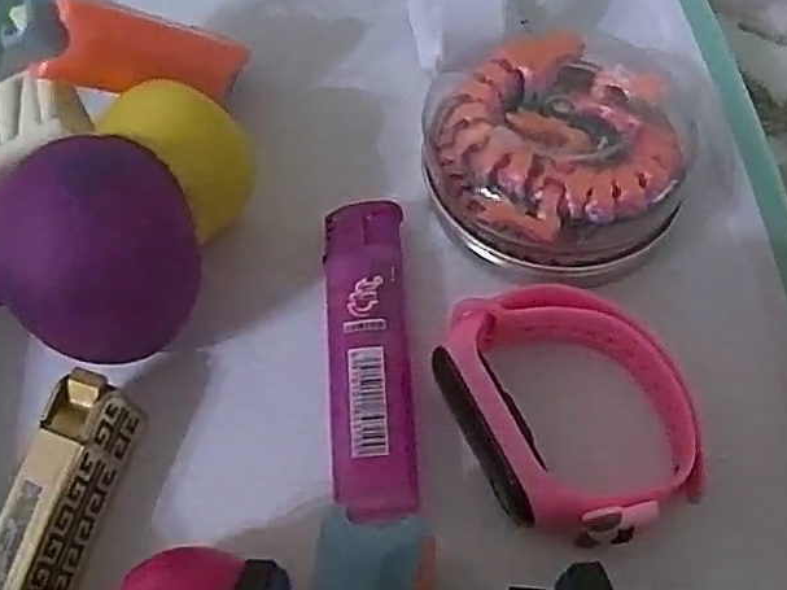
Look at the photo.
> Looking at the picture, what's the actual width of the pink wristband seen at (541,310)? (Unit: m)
About 0.050 m.
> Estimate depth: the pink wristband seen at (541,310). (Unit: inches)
About 7.1 in.
